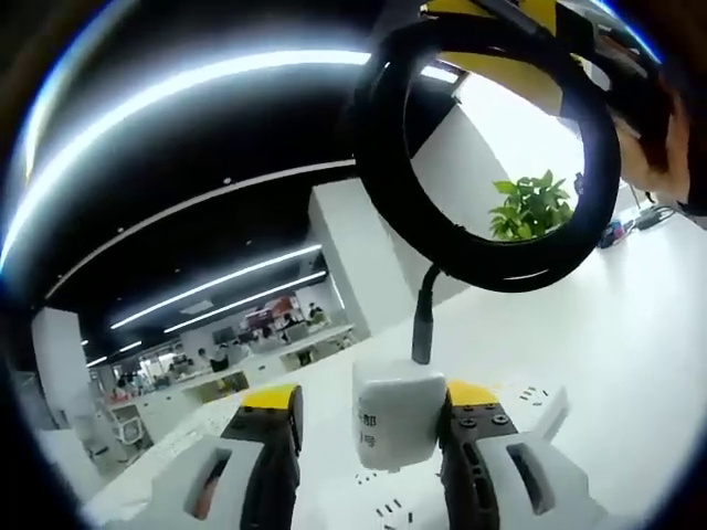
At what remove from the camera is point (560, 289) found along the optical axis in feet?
1.28

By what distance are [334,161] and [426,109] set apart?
1322 mm

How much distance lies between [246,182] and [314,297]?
3.12m

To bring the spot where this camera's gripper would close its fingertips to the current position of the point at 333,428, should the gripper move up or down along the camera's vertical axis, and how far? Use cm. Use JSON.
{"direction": "down", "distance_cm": 16.4}

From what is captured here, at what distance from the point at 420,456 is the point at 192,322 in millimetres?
5805

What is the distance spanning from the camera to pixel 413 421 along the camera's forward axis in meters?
0.08

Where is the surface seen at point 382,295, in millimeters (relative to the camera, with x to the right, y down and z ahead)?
(208, 204, 2773)

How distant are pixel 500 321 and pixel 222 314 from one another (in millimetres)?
5398

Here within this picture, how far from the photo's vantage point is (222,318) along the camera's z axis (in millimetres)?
4461

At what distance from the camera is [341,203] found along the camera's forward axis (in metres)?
2.88

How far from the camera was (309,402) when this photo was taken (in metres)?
0.43

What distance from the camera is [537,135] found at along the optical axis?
1.42 meters

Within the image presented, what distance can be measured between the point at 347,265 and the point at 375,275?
1.152ft

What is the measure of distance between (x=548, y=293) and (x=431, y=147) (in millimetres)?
2774

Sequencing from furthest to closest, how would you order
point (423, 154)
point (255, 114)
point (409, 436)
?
1. point (423, 154)
2. point (255, 114)
3. point (409, 436)

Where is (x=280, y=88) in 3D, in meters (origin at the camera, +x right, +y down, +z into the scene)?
(-0.744, -1.654, 1.442)

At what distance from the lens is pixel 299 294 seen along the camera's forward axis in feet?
16.18

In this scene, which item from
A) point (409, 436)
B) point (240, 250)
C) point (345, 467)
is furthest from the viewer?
point (240, 250)

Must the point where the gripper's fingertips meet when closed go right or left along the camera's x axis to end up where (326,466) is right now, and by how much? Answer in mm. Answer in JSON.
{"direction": "left", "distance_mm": 39}

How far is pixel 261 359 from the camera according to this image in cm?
206.2

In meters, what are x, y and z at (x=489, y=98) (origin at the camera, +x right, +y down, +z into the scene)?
(1.298, -1.868, 1.634)

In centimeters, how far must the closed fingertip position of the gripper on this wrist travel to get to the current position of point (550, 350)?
25.7

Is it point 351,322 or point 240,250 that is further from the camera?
point 240,250

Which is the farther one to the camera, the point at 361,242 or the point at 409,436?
the point at 361,242

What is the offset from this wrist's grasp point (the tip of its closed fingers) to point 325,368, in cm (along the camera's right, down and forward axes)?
(-12.6, 23.9, 58.3)

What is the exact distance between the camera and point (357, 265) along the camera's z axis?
108.95 inches

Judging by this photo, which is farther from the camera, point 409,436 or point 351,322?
point 351,322
